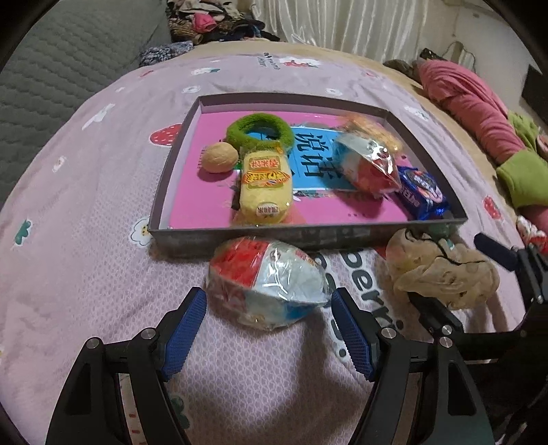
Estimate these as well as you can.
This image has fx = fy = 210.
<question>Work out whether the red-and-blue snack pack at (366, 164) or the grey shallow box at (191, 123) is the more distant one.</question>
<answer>My answer is the grey shallow box.</answer>
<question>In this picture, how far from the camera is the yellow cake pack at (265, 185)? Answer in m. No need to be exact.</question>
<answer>The yellow cake pack at (265, 185) sits about 0.15 meters away.</answer>
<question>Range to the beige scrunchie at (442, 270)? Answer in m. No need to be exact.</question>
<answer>Estimated at 0.11 meters.</answer>
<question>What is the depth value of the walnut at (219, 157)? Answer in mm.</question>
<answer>I'd estimate 177 millimeters.</answer>
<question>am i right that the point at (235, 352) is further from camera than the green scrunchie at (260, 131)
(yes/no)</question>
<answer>no</answer>
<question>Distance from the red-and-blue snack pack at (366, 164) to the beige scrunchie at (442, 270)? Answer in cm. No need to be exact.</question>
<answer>It comes to 11 centimeters.</answer>
